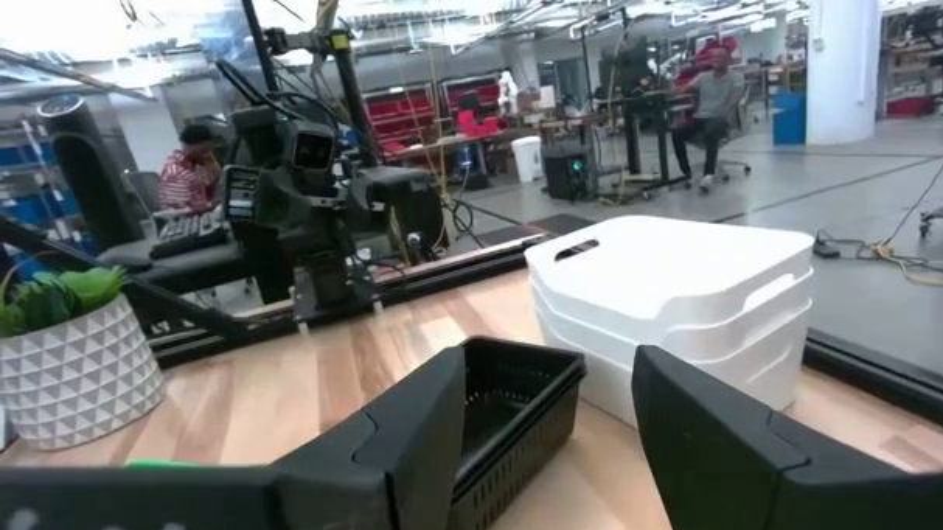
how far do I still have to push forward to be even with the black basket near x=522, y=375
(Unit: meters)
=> 0.273 meters
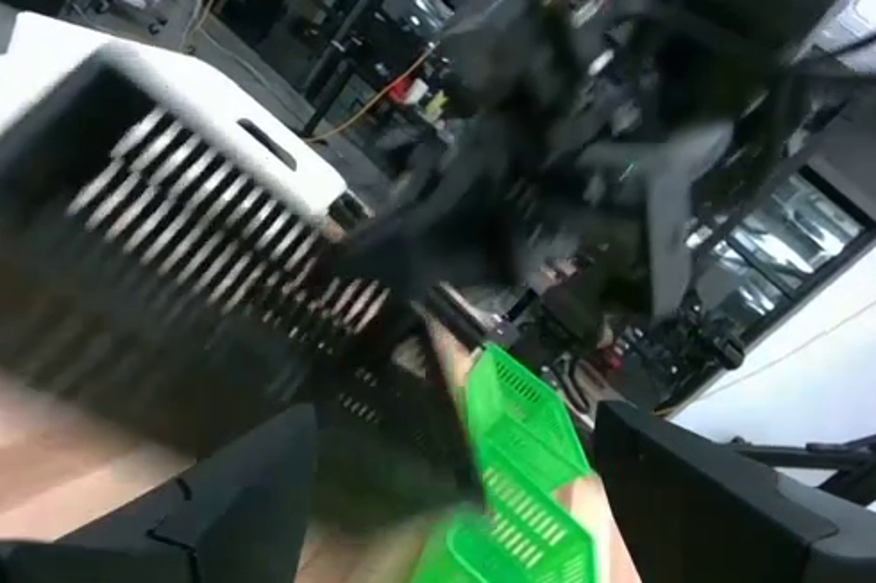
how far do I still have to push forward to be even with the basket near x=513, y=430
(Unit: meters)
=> 0.369 meters
